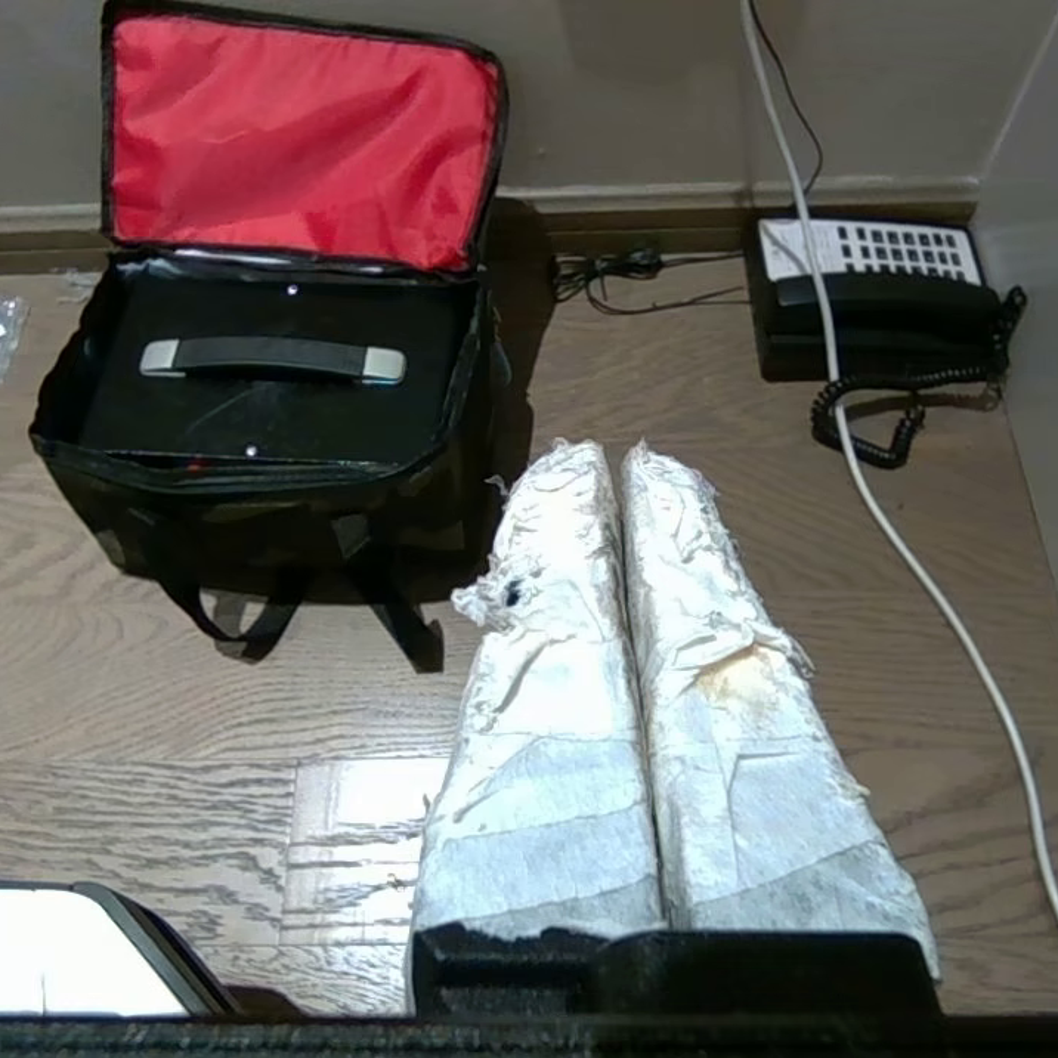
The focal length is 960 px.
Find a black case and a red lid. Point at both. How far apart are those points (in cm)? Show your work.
Black case: pixel (235, 522), depth ≈ 67.4 cm
Red lid: pixel (300, 130), depth ≈ 74.0 cm
Offset across the image ≈ 30.8 cm
Depth offset = 74.0 - 67.4 = 6.6 cm
Distance = sqrt(offset across the image^2 + depth offset^2) = sqrt(30.8^2 + 6.6^2) = 31.5 cm
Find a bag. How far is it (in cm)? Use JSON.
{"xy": [262, 430], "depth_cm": 68.1}
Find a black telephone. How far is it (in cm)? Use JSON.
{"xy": [924, 322], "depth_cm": 82.2}
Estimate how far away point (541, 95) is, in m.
0.796
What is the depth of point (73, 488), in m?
0.685
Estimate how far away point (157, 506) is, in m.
0.658
